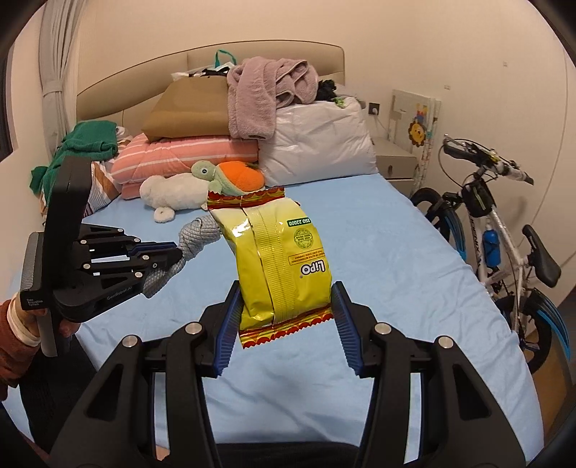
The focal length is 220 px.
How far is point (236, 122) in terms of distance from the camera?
0.65 meters

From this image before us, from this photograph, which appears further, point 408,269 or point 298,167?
point 298,167

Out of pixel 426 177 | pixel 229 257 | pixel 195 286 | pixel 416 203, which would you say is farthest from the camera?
pixel 426 177

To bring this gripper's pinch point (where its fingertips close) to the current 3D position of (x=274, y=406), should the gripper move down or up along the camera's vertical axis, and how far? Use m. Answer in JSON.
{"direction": "down", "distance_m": 0.235}

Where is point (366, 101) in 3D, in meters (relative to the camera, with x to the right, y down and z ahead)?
(0.545, -0.906, 1.285)

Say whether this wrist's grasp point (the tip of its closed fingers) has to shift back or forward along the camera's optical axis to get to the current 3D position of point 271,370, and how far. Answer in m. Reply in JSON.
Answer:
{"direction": "forward", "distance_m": 0.188}

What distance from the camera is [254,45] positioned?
872 millimetres

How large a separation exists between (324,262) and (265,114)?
2.237 ft

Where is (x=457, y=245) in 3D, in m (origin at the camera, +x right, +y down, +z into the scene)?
(0.731, 0.061, 0.753)

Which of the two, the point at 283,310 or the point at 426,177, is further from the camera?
the point at 426,177

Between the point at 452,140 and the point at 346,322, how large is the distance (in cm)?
70.0

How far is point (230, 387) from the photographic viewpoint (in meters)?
0.29

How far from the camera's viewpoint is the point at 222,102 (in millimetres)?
704

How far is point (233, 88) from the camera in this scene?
69.1cm

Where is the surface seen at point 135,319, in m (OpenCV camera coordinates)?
(-0.330, 0.191, 0.369)

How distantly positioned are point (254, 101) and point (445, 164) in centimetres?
119.2

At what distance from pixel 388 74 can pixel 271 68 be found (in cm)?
102.6

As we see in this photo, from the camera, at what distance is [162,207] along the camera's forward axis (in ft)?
2.13

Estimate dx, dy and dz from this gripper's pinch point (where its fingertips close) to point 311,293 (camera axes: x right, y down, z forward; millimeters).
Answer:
(11, -4, -16)

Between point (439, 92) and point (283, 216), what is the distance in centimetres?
152.0

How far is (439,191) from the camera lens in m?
1.20

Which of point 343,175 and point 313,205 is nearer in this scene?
point 313,205

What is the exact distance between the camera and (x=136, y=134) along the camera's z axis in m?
0.98

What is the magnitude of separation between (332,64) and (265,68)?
60.2 centimetres

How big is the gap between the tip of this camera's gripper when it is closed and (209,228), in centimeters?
13.9

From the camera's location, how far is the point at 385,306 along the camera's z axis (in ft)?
1.36

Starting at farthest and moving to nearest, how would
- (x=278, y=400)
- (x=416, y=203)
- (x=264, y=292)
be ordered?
(x=416, y=203)
(x=278, y=400)
(x=264, y=292)
